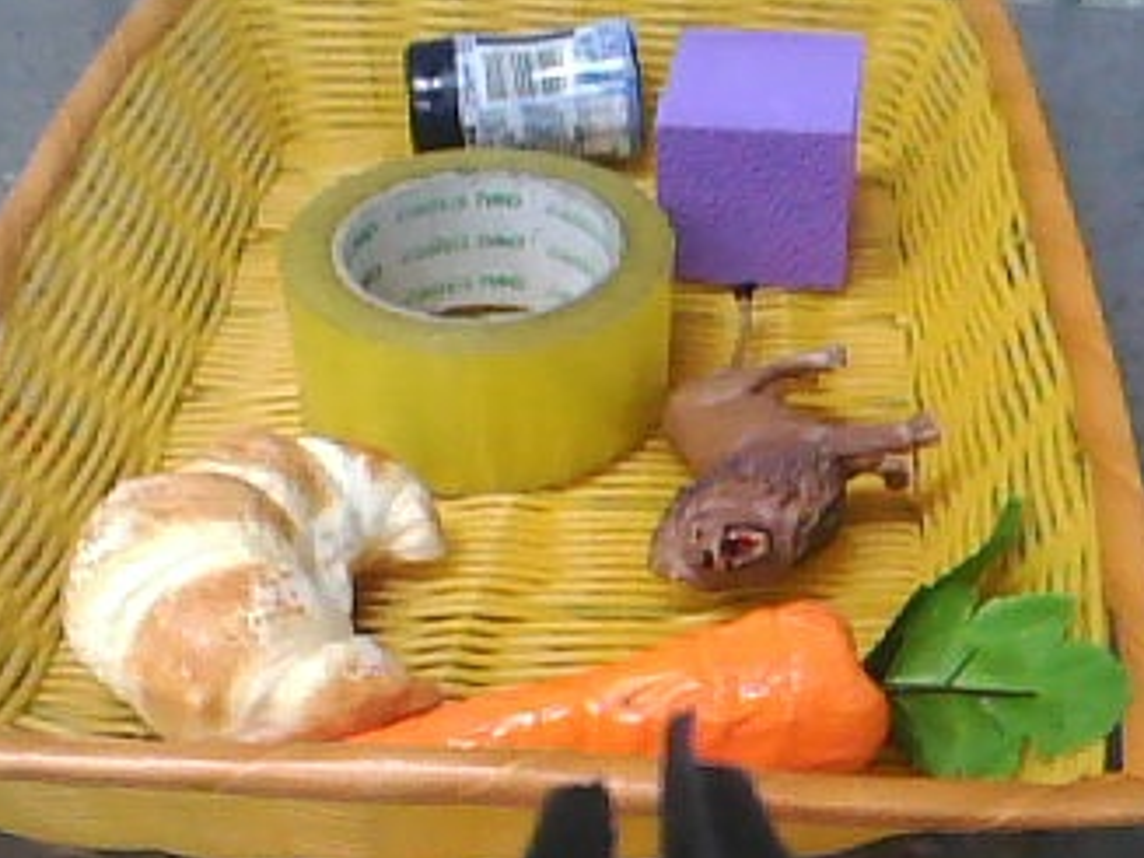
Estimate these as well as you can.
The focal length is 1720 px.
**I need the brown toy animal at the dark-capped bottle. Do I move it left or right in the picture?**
left

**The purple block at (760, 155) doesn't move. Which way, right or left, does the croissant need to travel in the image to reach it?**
right

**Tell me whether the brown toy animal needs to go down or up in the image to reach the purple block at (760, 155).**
up

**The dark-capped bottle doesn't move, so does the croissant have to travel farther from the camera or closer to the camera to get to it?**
farther

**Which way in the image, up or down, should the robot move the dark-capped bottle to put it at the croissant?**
down

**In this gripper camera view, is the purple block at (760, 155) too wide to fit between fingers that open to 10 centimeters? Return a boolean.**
false

